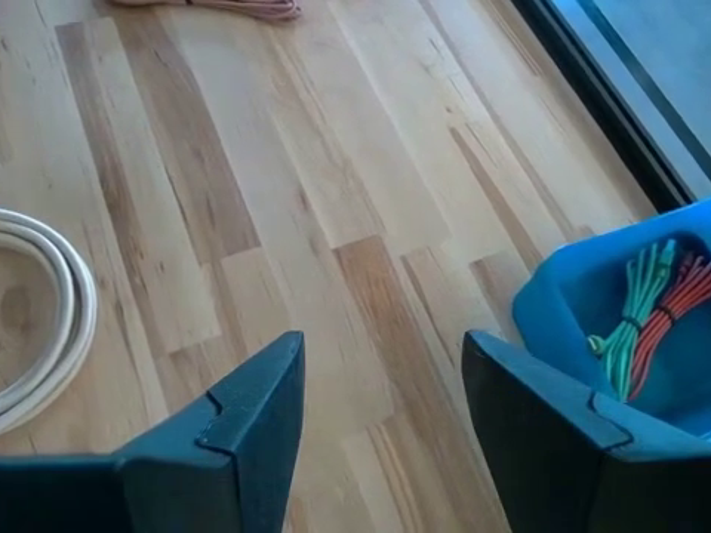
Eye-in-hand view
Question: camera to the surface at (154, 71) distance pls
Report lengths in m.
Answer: 0.371 m

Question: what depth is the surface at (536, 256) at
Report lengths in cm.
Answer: 36.9 cm

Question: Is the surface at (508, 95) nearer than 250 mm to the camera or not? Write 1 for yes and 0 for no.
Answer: 0

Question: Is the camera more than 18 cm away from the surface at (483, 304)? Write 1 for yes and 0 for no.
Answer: 1

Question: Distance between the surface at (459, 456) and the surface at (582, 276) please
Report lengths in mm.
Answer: 158 mm

